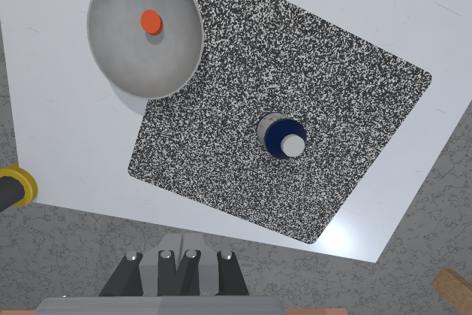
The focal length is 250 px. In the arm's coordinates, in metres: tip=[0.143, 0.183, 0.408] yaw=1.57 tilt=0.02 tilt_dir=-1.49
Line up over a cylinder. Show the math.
Cylinder: at (151, 22)
Spot straight below the gripper: (205, 124)
Offset right in the picture ≈ -0.079 m
Offset up in the picture ≈ 0.167 m
Picture right, in the arm's axes = (cos(yaw), sin(yaw)) = (cos(1.57), sin(1.57)) = (0.001, 1.000)
Picture up, in the arm's axes = (-sin(yaw), cos(yaw)) = (-1.000, 0.001)
Move = offset right · picture right + offset up · picture up = -0.079 · (0.001, 1.000) + 0.167 · (-1.000, 0.001) = (-0.167, -0.079) m
Target = tip + move = (0.143, 0.183) + (-0.167, -0.079) = (-0.024, 0.104) m
Length of the move = √((-0.167)² + (-0.079)²) = 0.185 m
Already lined up (within 0.02 m)? 0.185 ≥ 0.02, so no
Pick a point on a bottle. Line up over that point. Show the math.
Bottle: at (281, 135)
Spot straight below the gripper: (205, 124)
Offset right in the picture ≈ 0.115 m
Offset up in the picture ≈ 0.000 m
Picture right, in the arm's axes = (cos(yaw), sin(yaw)) = (cos(1.57), sin(1.57)) = (0.001, 1.000)
Picture up, in the arm's axes = (-sin(yaw), cos(yaw)) = (-1.000, 0.001)
Move = offset right · picture right + offset up · picture up = 0.115 · (0.001, 1.000) + 0.000 · (-1.000, 0.001) = (0.000, 0.115) m
Target = tip + move = (0.143, 0.183) + (0.000, 0.115) = (0.143, 0.298) m
Length of the move = √(0.000² + 0.115²) = 0.115 m
Already lined up (within 0.02 m)? 0.115 ≥ 0.02, so no
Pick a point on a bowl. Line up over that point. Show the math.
Bowl: at (139, 49)
Spot straight below the gripper: (205, 124)
Offset right in the picture ≈ -0.112 m
Offset up in the picture ≈ 0.133 m
Picture right, in the arm's axes = (cos(yaw), sin(yaw)) = (cos(1.57), sin(1.57)) = (0.001, 1.000)
Picture up, in the arm's axes = (-sin(yaw), cos(yaw)) = (-1.000, 0.001)
Move = offset right · picture right + offset up · picture up = -0.112 · (0.001, 1.000) + 0.133 · (-1.000, 0.001) = (-0.133, -0.112) m
Target = tip + move = (0.143, 0.183) + (-0.133, -0.112) = (0.010, 0.071) m
Length of the move = √((-0.133)² + (-0.112)²) = 0.174 m
Already lined up (within 0.02 m)? 0.174 ≥ 0.02, so no
